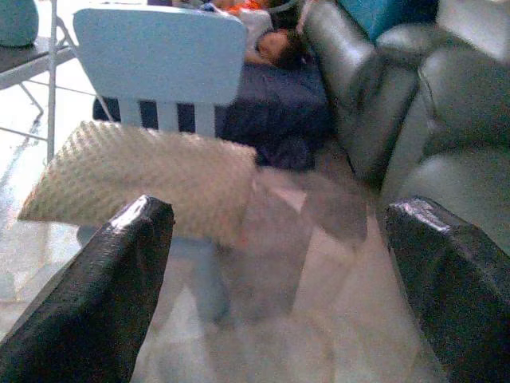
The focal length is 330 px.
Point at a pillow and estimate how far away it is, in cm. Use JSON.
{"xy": [108, 163], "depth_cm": 64.7}
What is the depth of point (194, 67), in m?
0.695
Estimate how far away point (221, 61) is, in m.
0.685
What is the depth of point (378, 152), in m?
1.034
